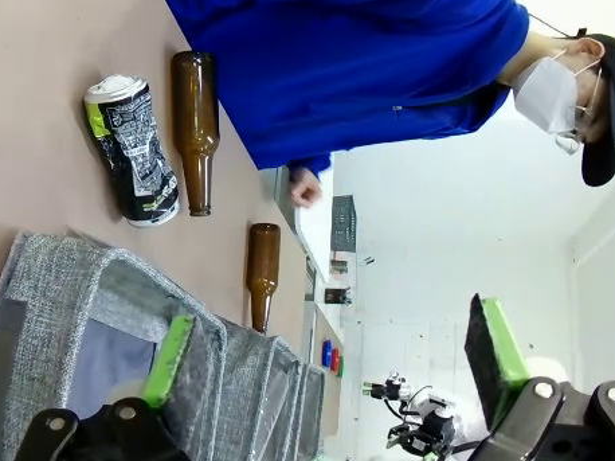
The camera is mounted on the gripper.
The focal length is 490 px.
- real length of the brown bottle at (192, 67): 18.9 cm
- estimated width of the dark can at (118, 104): 5.3 cm
- the brown bottle at (192, 67) breadth: 5.0 cm
